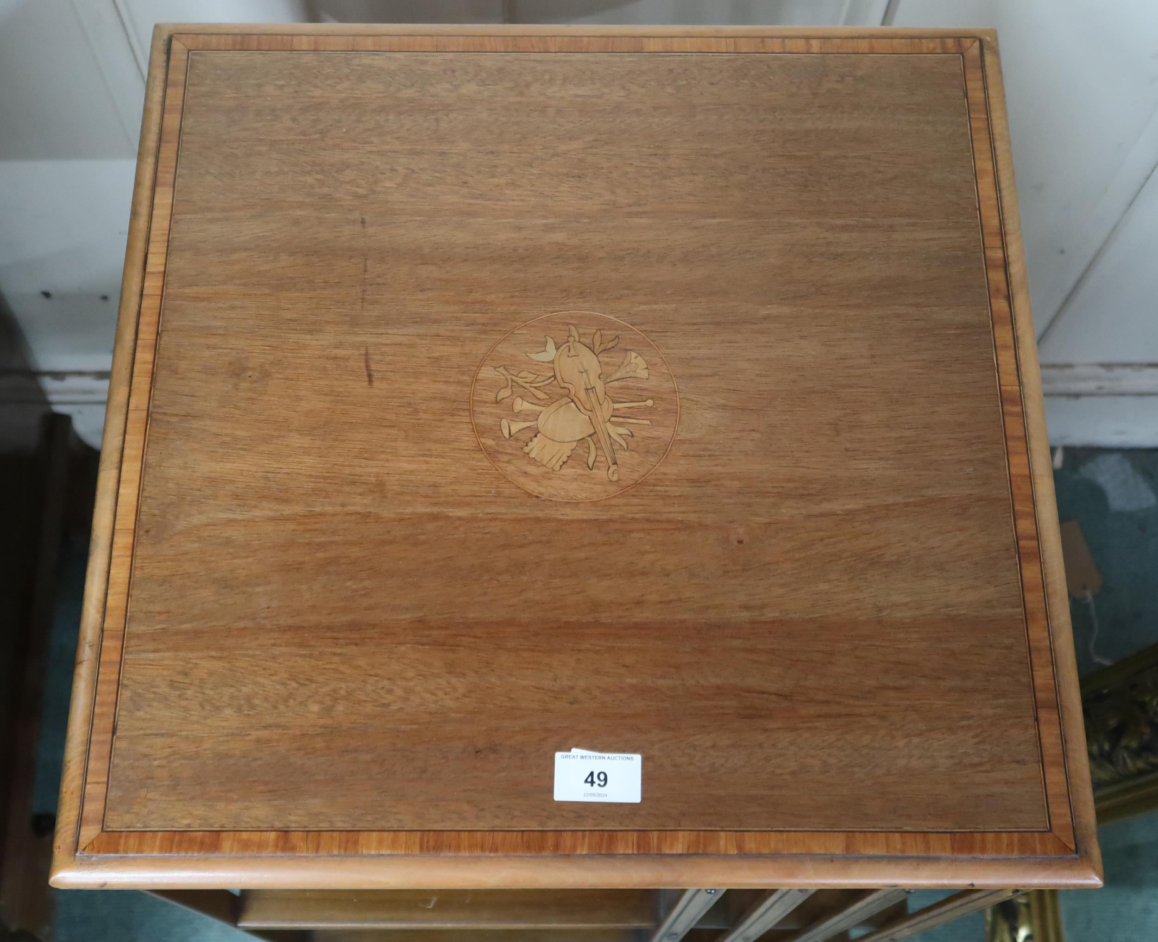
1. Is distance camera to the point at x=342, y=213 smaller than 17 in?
nope
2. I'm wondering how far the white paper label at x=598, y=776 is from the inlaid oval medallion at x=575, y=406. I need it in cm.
17.4 cm
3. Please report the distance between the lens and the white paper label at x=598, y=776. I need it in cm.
58.8 cm
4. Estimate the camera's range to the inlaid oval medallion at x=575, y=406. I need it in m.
0.638 m
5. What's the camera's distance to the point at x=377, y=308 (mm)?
650 mm
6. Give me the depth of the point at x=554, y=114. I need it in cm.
67.8 cm
